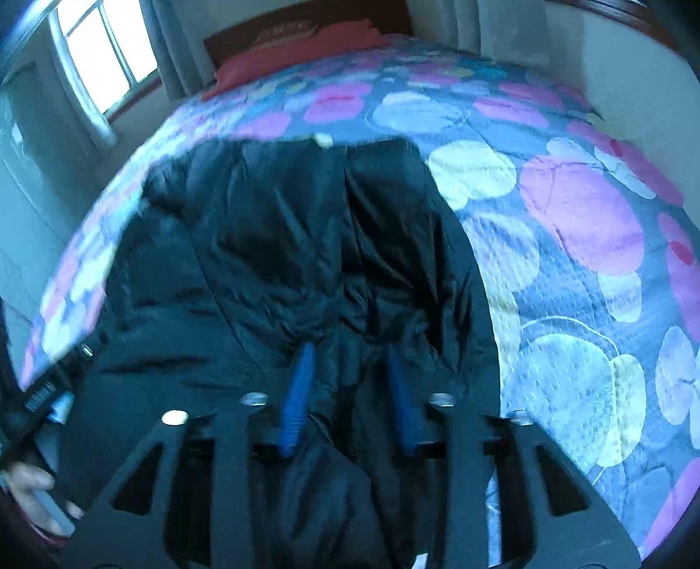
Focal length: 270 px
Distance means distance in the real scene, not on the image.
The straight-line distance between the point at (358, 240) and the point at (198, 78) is 185 centimetres.
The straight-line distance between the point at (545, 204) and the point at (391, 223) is 18 centimetres.
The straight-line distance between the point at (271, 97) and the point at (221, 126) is 16 centimetres.
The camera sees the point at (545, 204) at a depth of 21 centimetres.
